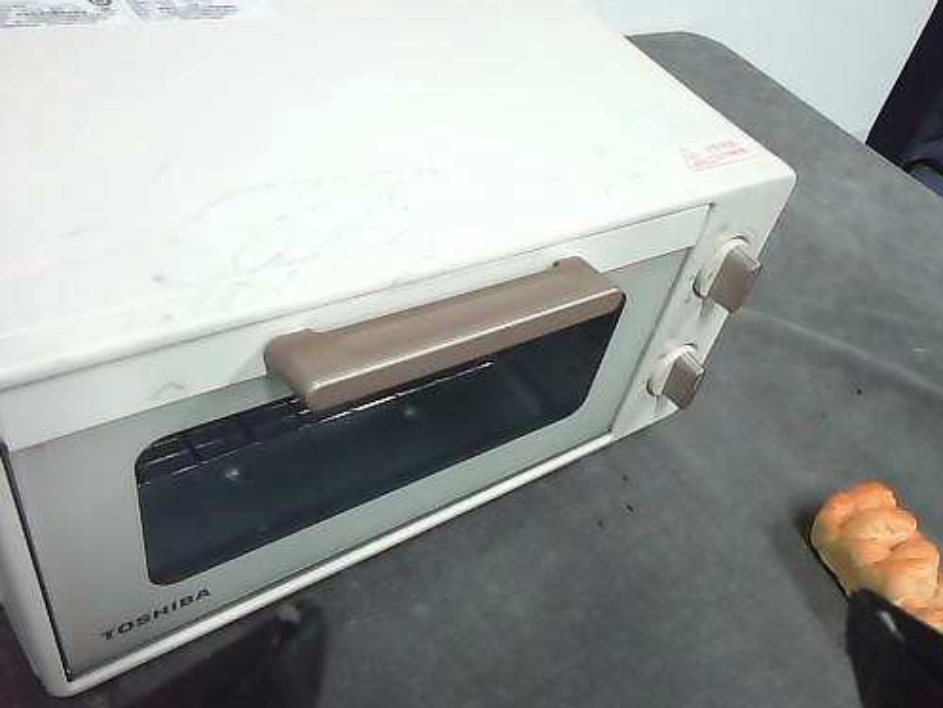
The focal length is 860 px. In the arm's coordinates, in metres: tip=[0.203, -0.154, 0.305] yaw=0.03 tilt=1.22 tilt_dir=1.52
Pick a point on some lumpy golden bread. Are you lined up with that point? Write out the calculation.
Lumpy golden bread: pixel (868, 540)
Spot straight below the gripper: below the image
Offset right in the image ≈ 0.221 m
Offset up in the image ≈ 0.256 m
Image right, in the arm's axes = (cos(yaw), sin(yaw)) = (cos(0.03), sin(0.03)) = (1.000, 0.030)
Image up, in the arm's axes = (-sin(yaw), cos(yaw)) = (-0.030, 1.000)
Move = offset right × image right + offset up × image up = 0.221 × (1.000, 0.030) + 0.256 × (-0.030, 1.000) = (0.213, 0.263) m
Target = tip + move = (0.203, -0.154) + (0.213, 0.263) = (0.416, 0.109) m
Distance to move = √(0.213² + 0.263²) = 0.338 m
Lined up (within 0.02 m)? 0.338 ≥ 0.02, so no
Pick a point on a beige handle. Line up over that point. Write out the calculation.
Beige handle: pixel (350, 363)
Spot straight below the gripper: below the image
Offset right in the image ≈ -0.060 m
Offset up in the image ≈ 0.140 m
Image right, in the arm's axes = (cos(yaw), sin(yaw)) = (cos(0.03), sin(0.03)) = (1.000, 0.030)
Image up, in the arm's axes = (-sin(yaw), cos(yaw)) = (-0.030, 1.000)
Move = offset right × image right + offset up × image up = -0.060 × (1.000, 0.030) + 0.140 × (-0.030, 1.000) = (-0.064, 0.138) m
Target = tip + move = (0.203, -0.154) + (-0.064, 0.138) = (0.139, -0.016) m
Distance to move = √((-0.064)² + 0.138²) = 0.152 m
Lined up before moving (within 0.02 m)? 0.152 ≥ 0.02, so no
